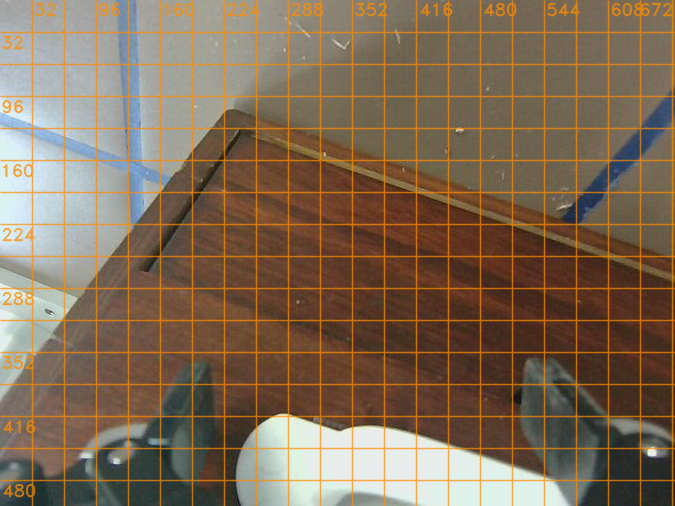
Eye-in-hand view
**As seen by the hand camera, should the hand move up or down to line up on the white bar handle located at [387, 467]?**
down

